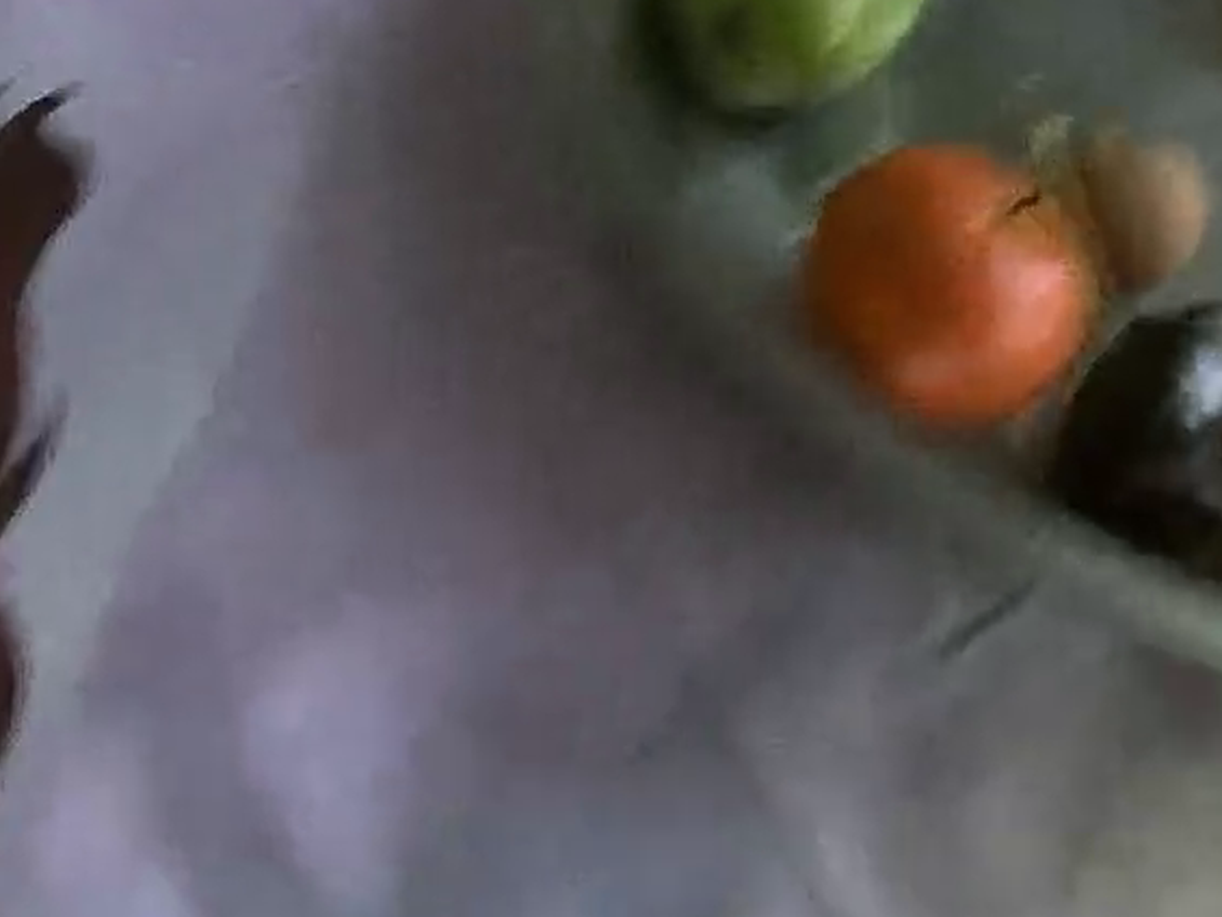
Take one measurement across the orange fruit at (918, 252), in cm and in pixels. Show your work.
Physical size ≈ 3.8 cm
Edges: (844, 178), (1052, 386)
Size in the image = √((1052 − 844)² + (386 − 178)²) = 294 px
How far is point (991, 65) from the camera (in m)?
0.206
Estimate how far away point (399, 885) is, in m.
0.151
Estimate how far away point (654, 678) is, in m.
0.162
